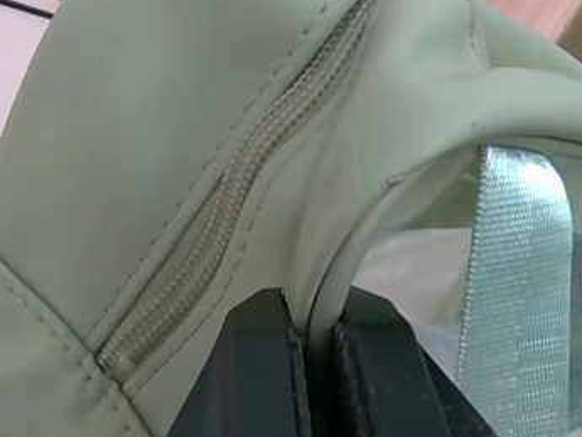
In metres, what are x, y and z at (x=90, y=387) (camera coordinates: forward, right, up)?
(0.118, -0.037, -0.031)

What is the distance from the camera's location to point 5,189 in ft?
0.465

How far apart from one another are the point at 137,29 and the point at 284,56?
0.110 ft

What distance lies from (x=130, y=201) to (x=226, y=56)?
0.031 metres

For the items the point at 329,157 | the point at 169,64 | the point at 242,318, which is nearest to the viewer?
the point at 242,318

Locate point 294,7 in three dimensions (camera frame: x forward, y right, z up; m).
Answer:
(0.115, 0.000, 0.036)

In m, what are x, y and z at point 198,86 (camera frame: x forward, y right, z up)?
(0.120, -0.017, 0.024)

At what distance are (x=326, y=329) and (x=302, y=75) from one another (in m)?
0.047

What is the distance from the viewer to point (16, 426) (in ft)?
0.411

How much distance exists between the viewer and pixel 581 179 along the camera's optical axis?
115 millimetres

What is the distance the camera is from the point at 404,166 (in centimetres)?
8.7

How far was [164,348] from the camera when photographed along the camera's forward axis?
0.373 feet

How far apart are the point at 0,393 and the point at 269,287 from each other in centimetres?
6.7

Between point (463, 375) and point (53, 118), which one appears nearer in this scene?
point (463, 375)

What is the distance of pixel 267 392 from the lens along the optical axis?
0.066 meters

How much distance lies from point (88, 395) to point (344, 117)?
67 mm

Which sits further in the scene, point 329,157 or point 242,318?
point 329,157

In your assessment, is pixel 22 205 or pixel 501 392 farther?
pixel 22 205

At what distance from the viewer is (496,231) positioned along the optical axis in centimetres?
10.1

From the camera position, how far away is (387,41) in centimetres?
10.9

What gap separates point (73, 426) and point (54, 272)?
31mm

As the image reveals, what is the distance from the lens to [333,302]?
83 mm

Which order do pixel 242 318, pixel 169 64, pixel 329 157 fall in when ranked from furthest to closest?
pixel 169 64 > pixel 329 157 > pixel 242 318
